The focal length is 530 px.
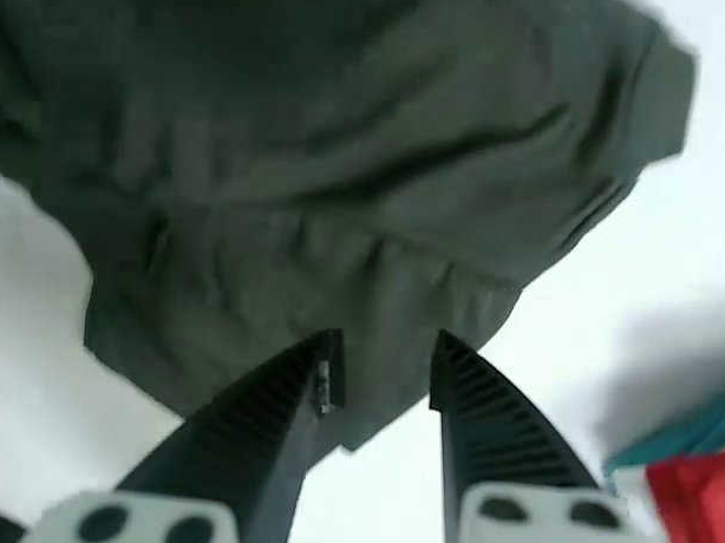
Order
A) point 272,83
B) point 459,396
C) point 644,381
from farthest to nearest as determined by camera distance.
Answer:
point 644,381 > point 272,83 > point 459,396

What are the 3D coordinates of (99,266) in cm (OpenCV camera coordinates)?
(-10.0, -0.2, 20.6)

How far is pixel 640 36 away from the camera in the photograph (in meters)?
0.168

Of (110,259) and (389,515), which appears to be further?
(389,515)

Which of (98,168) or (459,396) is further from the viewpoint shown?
(98,168)

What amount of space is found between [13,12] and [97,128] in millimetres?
42

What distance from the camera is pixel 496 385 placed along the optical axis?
110 millimetres

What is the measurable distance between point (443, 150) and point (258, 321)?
9.7 centimetres

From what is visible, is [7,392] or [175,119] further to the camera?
[7,392]

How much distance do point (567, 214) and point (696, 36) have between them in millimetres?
67

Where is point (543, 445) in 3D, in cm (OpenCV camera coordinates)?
(3.1, 3.0, 9.1)

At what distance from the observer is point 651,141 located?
0.180m

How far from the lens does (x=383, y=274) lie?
20.1 centimetres

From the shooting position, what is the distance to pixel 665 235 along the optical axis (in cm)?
19.3

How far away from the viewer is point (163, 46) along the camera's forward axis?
17.7 centimetres

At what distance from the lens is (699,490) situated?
0.175 meters

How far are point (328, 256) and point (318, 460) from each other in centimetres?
9.9

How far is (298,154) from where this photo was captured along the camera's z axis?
0.187 metres

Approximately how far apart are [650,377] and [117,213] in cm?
21.9

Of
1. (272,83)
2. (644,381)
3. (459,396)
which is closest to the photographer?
(459,396)

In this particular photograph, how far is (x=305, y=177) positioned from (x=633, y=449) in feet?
0.595

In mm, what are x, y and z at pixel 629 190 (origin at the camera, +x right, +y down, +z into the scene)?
(94, -29, 187)

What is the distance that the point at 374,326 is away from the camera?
0.211m
